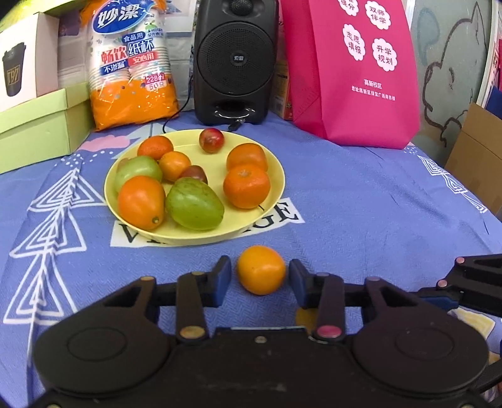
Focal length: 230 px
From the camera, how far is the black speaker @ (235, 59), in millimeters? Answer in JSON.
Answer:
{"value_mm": 291}
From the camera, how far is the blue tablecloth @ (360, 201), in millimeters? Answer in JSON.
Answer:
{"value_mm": 249}
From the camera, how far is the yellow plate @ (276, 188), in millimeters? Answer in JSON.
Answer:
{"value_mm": 223}
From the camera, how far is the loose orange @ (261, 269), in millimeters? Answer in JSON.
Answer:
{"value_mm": 139}
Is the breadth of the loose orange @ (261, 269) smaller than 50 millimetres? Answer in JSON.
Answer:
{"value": true}
